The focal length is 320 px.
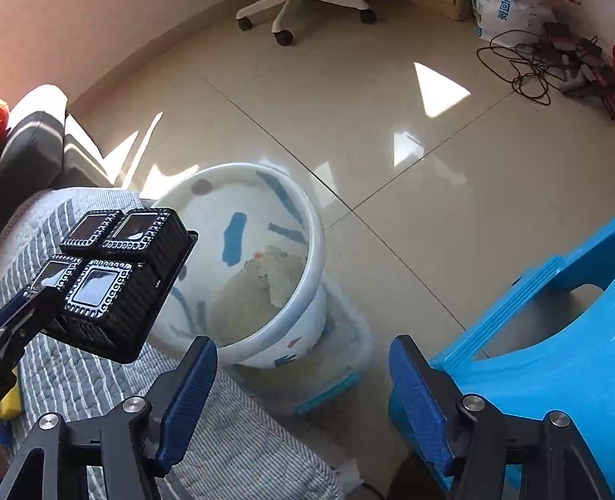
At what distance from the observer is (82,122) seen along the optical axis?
1.138 metres

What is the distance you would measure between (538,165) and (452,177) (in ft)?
0.752

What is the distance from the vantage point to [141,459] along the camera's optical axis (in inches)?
2.12

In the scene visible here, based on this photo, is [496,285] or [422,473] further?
[496,285]

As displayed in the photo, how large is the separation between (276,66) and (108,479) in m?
1.066

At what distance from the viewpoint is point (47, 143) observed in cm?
48.5

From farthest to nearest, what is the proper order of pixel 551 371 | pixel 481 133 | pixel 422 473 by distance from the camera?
1. pixel 481 133
2. pixel 422 473
3. pixel 551 371

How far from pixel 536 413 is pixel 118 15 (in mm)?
1772

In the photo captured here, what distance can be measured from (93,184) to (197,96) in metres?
0.502

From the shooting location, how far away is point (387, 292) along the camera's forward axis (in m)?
0.523

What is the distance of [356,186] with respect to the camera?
2.064ft

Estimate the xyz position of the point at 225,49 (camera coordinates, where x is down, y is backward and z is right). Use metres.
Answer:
(-0.792, -1.044, -0.320)

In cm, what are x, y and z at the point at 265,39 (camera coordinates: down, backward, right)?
(-80.0, -100.9, -15.6)

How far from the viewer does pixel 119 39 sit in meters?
1.073

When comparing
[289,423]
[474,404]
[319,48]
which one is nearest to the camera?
[474,404]

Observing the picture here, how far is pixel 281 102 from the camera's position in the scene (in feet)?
2.624

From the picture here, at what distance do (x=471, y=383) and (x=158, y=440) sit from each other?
225 millimetres

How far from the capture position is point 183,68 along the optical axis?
1.061 m

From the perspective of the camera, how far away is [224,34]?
1.127 m

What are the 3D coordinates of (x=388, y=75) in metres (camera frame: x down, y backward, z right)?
(-0.487, -0.769, 0.225)

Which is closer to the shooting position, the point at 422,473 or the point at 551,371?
the point at 551,371

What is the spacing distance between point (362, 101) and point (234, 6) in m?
1.117

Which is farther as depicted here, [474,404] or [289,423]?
[289,423]
